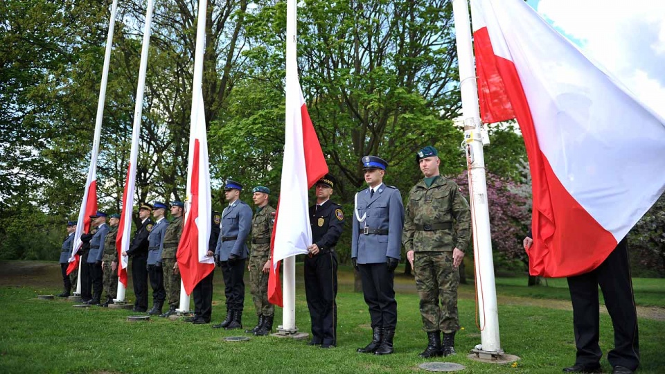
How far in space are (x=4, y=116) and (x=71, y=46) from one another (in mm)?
4415

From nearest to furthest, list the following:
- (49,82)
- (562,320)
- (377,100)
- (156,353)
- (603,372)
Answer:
(603,372) < (156,353) < (562,320) < (377,100) < (49,82)

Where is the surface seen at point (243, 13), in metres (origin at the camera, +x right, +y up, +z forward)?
(-2.66, 5.19, 15.21)

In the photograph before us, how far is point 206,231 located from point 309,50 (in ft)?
24.5

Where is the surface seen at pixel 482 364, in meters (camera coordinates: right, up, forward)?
(1.39, -1.65, 4.73)

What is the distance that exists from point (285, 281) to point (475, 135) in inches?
130

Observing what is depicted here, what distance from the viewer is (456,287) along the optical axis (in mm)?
5340

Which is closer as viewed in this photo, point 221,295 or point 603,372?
point 603,372

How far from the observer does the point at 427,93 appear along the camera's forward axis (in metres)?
16.4

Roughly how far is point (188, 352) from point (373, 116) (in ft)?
38.1

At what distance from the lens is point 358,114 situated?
15.9 metres

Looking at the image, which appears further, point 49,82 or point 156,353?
point 49,82

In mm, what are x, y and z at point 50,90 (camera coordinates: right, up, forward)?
(-8995, 3079, 16219)

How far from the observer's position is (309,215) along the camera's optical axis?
690 centimetres

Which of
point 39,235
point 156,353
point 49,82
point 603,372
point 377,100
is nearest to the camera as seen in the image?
point 603,372

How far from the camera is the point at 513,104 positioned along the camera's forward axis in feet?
16.4

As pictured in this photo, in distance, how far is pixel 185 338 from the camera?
6.62m

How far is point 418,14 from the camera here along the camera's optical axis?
599 inches

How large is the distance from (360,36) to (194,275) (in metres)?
9.85

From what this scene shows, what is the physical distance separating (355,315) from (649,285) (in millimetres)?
15894

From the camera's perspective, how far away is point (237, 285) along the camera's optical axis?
26.6ft

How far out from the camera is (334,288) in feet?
21.4

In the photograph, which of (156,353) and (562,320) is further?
(562,320)
